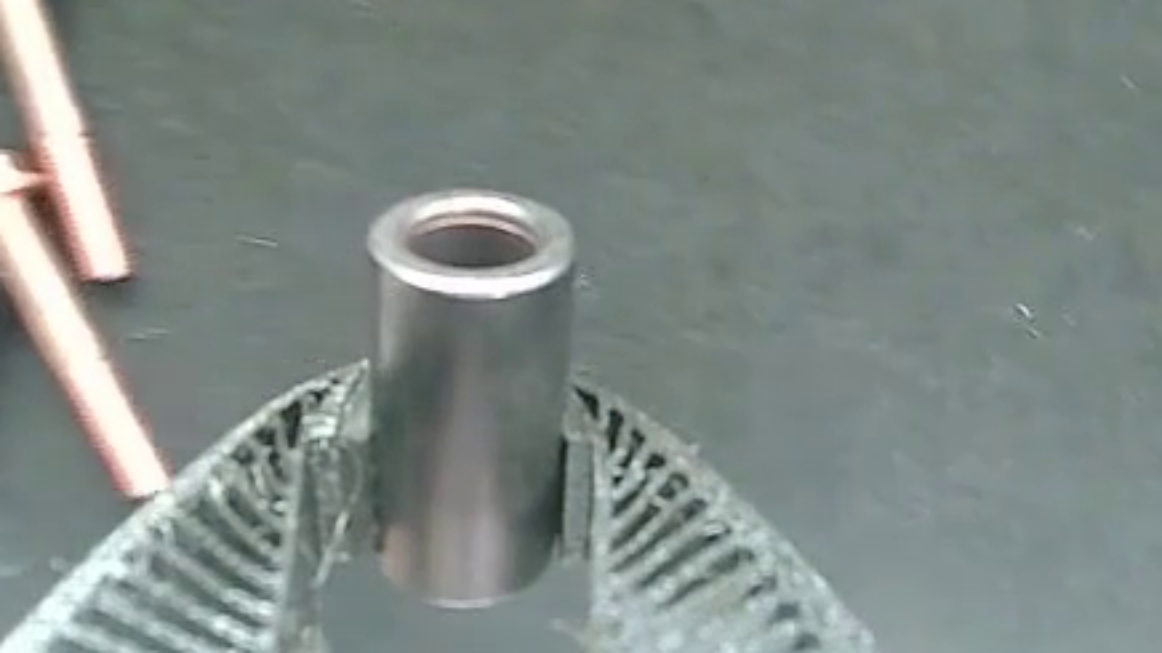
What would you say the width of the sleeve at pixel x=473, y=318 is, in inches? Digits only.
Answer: 0.7
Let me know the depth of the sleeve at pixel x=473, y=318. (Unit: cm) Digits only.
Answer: 10.9
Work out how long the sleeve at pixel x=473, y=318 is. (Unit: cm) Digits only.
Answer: 4.2
